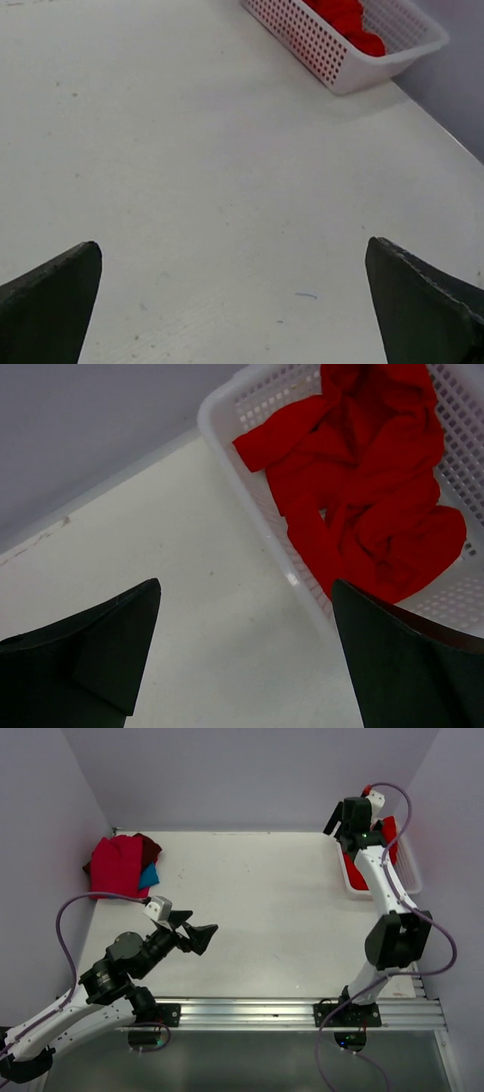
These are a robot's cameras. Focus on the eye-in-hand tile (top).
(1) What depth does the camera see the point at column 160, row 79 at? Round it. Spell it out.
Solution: Twenty-five inches
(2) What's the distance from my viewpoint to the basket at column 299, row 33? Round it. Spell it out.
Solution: Twenty-eight inches
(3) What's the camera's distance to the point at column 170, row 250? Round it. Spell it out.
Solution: Nineteen inches
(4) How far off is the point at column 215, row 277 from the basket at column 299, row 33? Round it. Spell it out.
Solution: Seventeen inches
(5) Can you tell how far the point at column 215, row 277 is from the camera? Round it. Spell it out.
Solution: Eighteen inches
